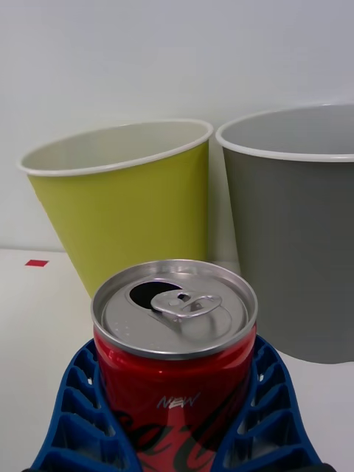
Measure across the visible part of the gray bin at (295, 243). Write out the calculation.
Actual span: about 27.8 cm
Edge pixels: (285, 110), (285, 353)
Apparent span = 353 - 110 = 243 px
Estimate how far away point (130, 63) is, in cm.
36.6
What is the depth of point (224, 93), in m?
0.354
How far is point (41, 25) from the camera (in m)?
0.368
